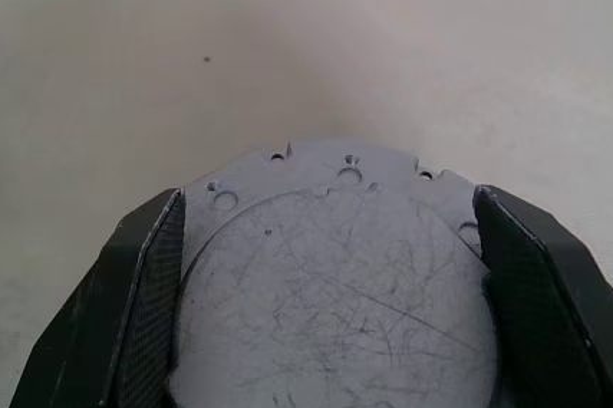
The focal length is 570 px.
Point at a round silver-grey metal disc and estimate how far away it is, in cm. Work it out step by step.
Position in the image: (338, 341)
Opposite edges: (181, 306), (485, 306)
Span in pixels = 485 - 181 = 304 px
Real span: about 4.8 cm
Distance = focal length * real span / span in pixels = 570 * 4.8 / 304 = 9.0 cm
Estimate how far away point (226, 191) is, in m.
0.108
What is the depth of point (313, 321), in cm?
8.7
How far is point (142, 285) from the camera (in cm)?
7.5
